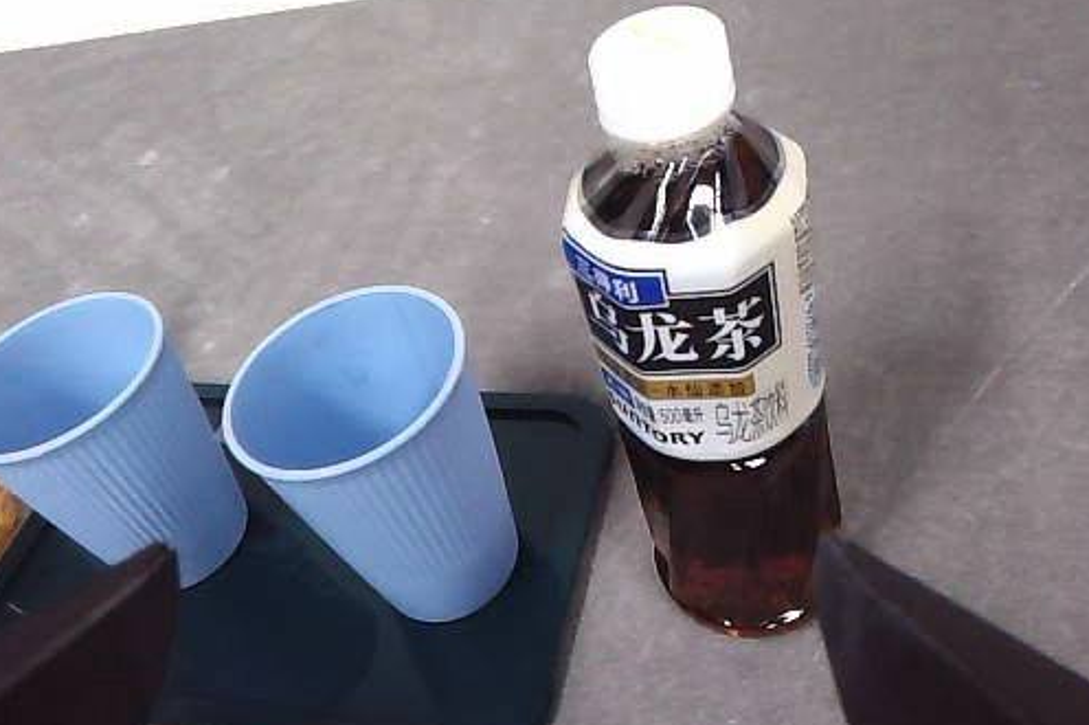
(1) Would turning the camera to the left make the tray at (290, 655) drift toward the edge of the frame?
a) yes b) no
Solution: b)
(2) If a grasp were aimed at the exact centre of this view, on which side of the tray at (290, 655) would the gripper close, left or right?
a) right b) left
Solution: a)
